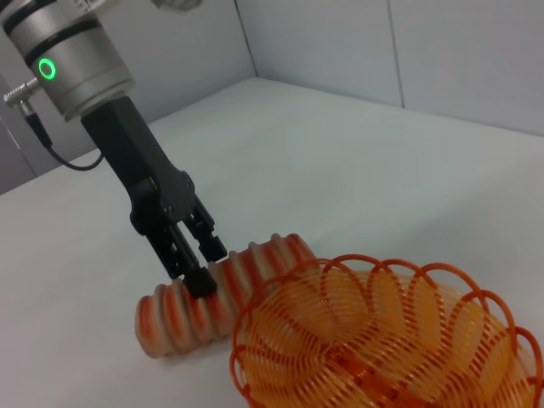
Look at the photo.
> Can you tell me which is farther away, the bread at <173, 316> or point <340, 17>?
Point <340, 17>
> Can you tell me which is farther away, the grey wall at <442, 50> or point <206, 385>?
The grey wall at <442, 50>
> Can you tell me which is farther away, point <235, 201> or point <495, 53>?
Point <235, 201>
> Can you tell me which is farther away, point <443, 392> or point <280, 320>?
Point <280, 320>
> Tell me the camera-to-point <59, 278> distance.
Around 54 cm
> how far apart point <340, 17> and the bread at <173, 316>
Around 46 cm
